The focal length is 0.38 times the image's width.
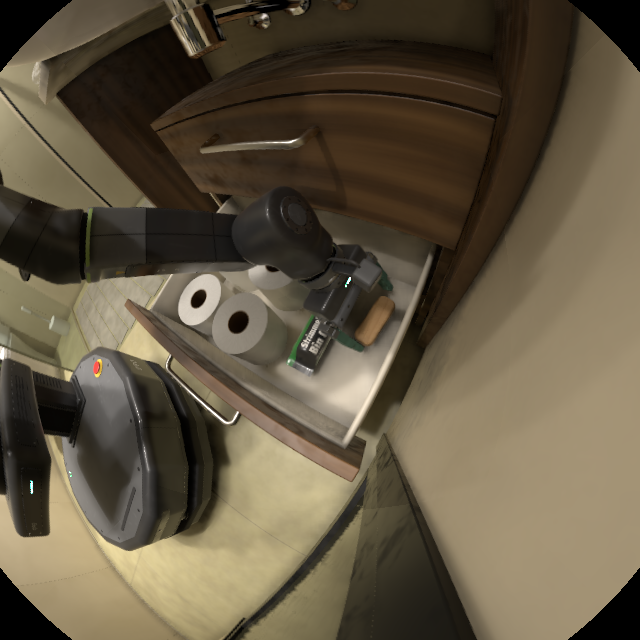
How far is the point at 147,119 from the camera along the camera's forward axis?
368 millimetres

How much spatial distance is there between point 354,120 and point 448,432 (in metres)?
0.257

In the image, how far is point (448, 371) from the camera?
21.0cm

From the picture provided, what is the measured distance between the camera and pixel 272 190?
221 mm

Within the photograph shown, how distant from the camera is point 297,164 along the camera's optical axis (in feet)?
0.830

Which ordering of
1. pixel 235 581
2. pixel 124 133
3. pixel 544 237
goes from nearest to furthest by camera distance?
pixel 544 237 < pixel 124 133 < pixel 235 581

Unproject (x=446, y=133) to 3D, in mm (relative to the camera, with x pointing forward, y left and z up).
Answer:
(135, -100, 148)

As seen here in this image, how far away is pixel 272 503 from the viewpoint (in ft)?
1.551

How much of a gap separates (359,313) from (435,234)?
23.4 cm

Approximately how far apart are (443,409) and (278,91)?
32.0 cm

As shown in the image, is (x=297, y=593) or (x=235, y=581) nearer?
(x=297, y=593)

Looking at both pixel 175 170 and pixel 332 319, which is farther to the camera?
pixel 175 170

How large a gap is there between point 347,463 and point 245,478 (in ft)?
1.490

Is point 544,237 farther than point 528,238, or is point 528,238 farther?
point 528,238

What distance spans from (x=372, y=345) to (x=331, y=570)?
1.220ft

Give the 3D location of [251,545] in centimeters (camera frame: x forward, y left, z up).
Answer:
(43.1, 18.2, -59.8)

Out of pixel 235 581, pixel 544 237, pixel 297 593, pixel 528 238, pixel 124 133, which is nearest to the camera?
pixel 544 237

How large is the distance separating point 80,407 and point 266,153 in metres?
0.739

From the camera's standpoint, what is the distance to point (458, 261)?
0.253 meters

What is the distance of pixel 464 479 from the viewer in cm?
7.5

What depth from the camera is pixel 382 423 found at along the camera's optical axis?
49.7cm

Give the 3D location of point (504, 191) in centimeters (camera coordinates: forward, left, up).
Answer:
(12.6, -13.7, 9.5)

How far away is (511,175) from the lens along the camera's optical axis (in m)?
0.111
